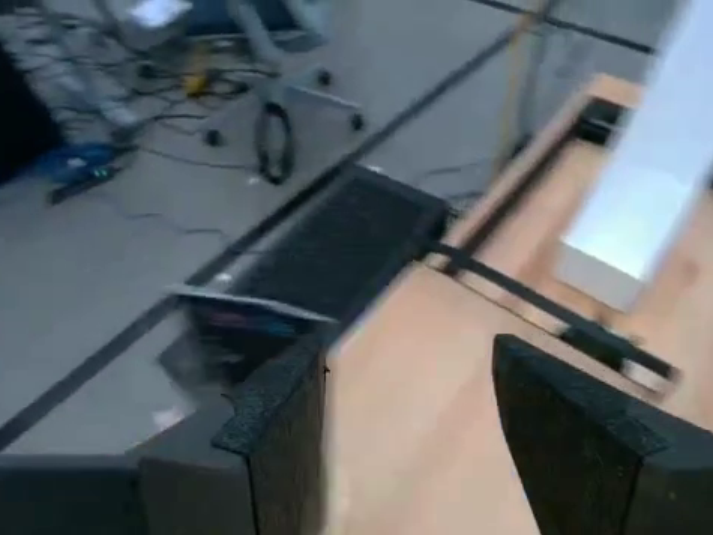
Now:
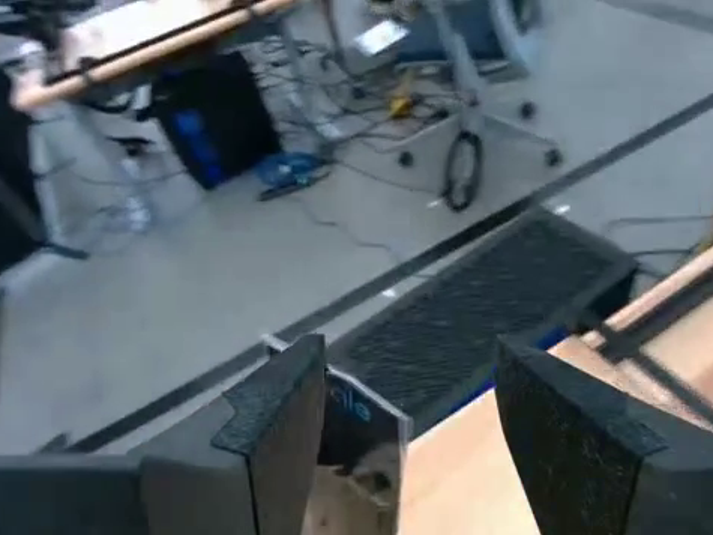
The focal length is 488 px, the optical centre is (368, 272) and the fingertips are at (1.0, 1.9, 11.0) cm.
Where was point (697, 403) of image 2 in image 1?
[525, 292]
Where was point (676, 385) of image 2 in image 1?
[507, 281]
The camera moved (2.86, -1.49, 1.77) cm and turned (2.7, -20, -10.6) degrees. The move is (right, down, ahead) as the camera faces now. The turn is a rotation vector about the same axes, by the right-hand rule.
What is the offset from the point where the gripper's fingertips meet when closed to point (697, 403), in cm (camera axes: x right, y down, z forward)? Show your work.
In image 1: (525, 292)
Lens distortion: small, but the point shifts too little to triangulate reliably
Depth by eye: about 27.1 cm
Right of the camera: about 18.5 cm
Down from the camera: about 7.4 cm
Offset = (right, down, depth) - fingertips = (18.5, 7.4, 27.1) - (1.0, 1.9, 11.0) = (17.5, 5.5, 16.1) cm
Between the fingers? no
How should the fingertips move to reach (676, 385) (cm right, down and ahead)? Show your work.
In image 1: (507, 281)
Lens distortion: small, but the point shifts too little to triangulate reliably
Depth by eye: about 28.0 cm
Right of the camera: about 17.9 cm
Down from the camera: about 6.6 cm
Offset = (right, down, depth) - fingertips = (17.9, 6.6, 28.0) - (1.0, 1.9, 11.0) = (16.9, 4.7, 17.0) cm
Between the fingers? no
